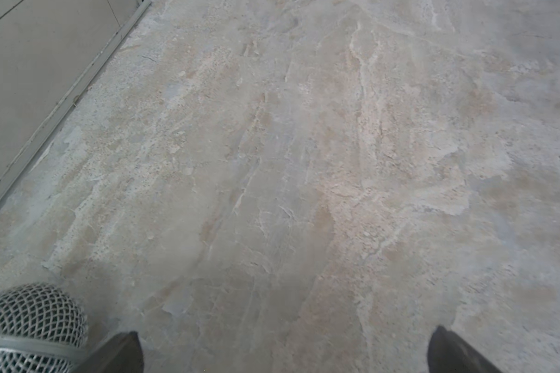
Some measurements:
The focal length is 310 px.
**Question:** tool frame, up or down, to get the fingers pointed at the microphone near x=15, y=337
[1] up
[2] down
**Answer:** 2

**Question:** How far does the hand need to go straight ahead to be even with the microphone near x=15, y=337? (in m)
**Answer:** 0.017 m.

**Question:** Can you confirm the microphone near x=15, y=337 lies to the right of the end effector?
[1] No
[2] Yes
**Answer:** 1

